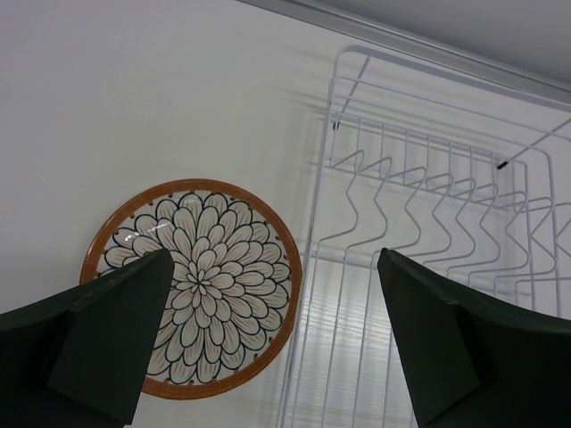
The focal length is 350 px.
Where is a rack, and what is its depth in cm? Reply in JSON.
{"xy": [433, 173], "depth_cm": 45.2}
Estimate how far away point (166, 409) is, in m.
0.326
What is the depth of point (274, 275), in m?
0.365
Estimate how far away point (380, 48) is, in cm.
49.3
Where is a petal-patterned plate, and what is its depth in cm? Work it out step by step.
Location: (227, 325)
Edges: (147, 190), (252, 375)
Apparent size = √((252 - 147)² + (375 - 190)²) = 213 px
True size ≈ 20.4 cm
Depth = focal length × true size / apparent size = 350 × 20.4 / 213 = 33.5 cm
